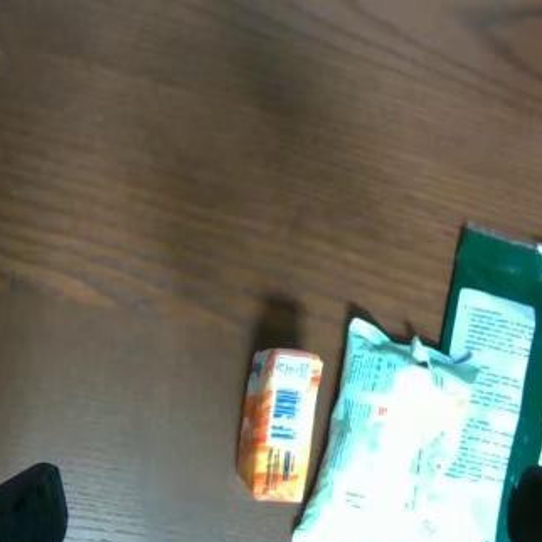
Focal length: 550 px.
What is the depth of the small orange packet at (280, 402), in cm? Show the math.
Real size ≈ 7.4 cm
Edges: (267, 498), (288, 348)
Size in pixels = √((288 − 267)² + (498 − 348)²) = 151 px
Depth = focal length × real size / size in pixels = 550 × 7.4 / 151 = 27.0 cm
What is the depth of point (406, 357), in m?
0.32
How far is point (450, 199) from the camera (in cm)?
36.6
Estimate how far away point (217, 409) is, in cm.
31.8
